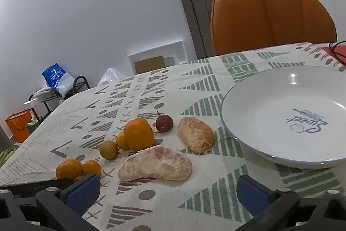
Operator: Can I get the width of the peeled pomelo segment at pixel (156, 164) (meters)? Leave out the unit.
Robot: 0.040
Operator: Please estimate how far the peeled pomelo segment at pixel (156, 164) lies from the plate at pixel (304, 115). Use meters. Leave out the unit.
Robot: 0.197
